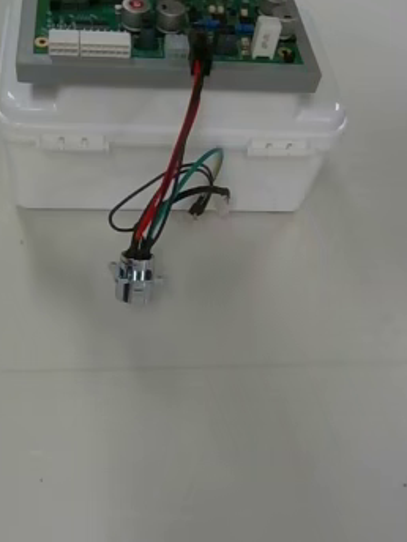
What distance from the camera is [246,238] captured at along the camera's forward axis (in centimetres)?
50.7

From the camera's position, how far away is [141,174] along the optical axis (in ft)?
1.490

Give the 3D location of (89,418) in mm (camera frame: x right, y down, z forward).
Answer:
(-74, 95, 399)

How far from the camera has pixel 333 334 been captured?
467 millimetres

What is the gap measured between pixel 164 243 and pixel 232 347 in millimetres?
102

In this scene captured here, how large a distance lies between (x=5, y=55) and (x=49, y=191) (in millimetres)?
102

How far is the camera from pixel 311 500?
394 mm

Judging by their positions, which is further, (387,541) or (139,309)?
(139,309)

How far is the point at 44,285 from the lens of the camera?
1.476ft

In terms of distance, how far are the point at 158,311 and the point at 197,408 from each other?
0.259 feet

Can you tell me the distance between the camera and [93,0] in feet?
1.362

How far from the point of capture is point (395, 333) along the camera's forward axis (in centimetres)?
47.7

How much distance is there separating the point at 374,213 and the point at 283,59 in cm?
19.5

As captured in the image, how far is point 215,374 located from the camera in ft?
1.420

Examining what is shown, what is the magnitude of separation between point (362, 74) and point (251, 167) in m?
0.276

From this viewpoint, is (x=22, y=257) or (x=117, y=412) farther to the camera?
(x=22, y=257)

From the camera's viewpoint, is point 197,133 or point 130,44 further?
point 197,133

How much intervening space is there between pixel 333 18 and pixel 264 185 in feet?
1.147

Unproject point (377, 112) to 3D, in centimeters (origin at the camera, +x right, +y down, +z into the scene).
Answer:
(17.7, -16.2, 63.1)

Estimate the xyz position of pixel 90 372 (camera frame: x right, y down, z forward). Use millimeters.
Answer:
(-76, 68, 417)

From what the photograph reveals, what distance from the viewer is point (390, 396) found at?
445 mm
